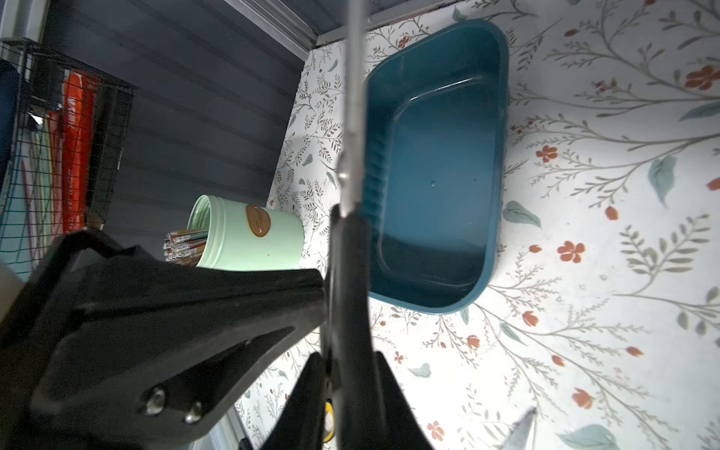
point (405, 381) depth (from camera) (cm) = 28.0
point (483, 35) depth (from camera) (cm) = 22.3
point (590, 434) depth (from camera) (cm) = 18.1
